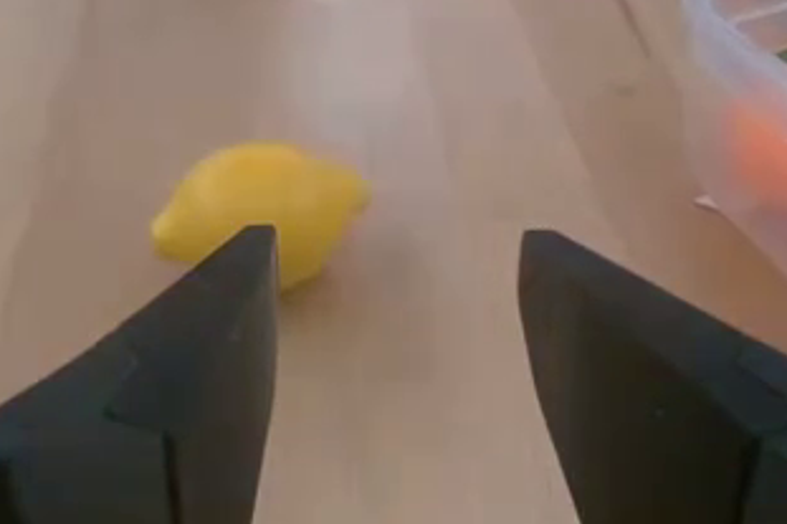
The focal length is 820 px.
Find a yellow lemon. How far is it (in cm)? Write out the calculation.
Location: (261, 186)
Endpoints: (175, 187), (343, 233)
Size in pixels = sqrt((343 - 175)^2 + (233 - 187)^2) = 174 px
Real size: about 4.9 cm
Depth = focal length * real size / size in pixels = 820 * 4.9 / 174 = 23.1 cm
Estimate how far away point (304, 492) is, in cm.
19.8
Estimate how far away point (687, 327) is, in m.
0.076
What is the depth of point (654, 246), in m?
0.259
